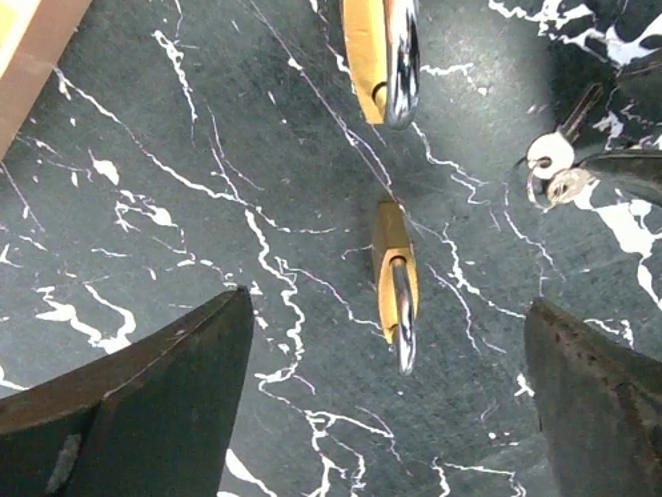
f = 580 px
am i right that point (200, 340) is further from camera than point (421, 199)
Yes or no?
no
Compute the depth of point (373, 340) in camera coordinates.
about 23 cm
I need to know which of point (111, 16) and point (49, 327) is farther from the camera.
point (49, 327)
